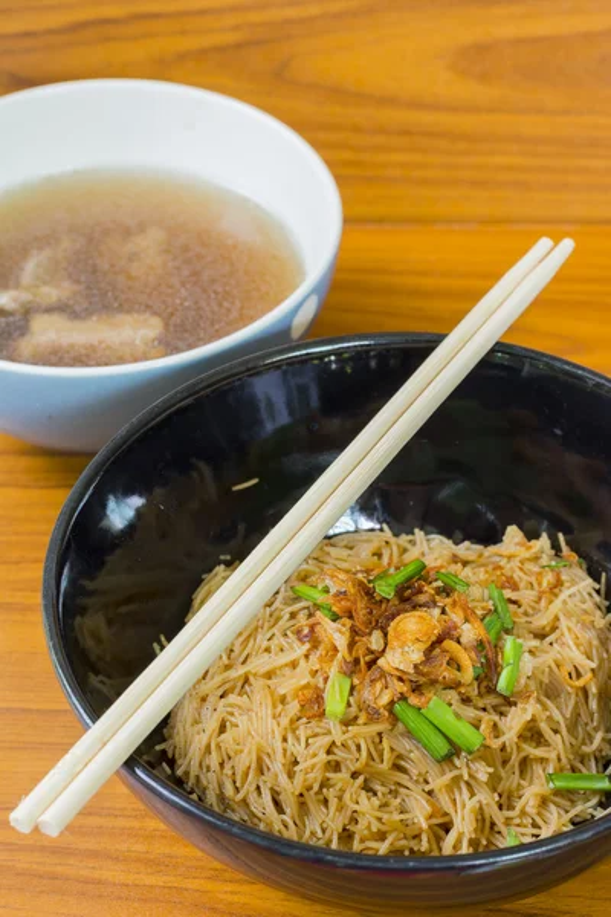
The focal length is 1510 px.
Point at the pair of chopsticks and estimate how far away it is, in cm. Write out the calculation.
Pixel: (281, 550)
Endpoints: (25, 830), (565, 239)
Size in the image = sqrt((565 - 25)^2 + (830 - 239)^2) = 801 px
True size ≈ 20.5 cm
Depth = focal length * true size / size in the image = 1510 * 20.5 / 801 = 38.6 cm
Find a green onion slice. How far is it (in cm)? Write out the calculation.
Pixel: (452, 726)
Endpoints: (428, 703), (477, 748)
Size in the image = sqrt((477 - 428)^2 + (748 - 703)^2) = 67 px
True size ≈ 1.7 cm
Depth = focal length * true size / size in the image = 1510 * 1.7 / 67 = 38.3 cm
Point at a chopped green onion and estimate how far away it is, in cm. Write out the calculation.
Pixel: (509, 667)
Endpoints: (504, 694), (514, 638)
Size in the image = sqrt((514 - 504)^2 + (694 - 638)^2) = 57 px
True size ≈ 1.5 cm
Depth = focal length * true size / size in the image = 1510 * 1.5 / 57 = 39.7 cm
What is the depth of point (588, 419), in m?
0.434
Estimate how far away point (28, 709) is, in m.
0.438
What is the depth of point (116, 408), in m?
0.455
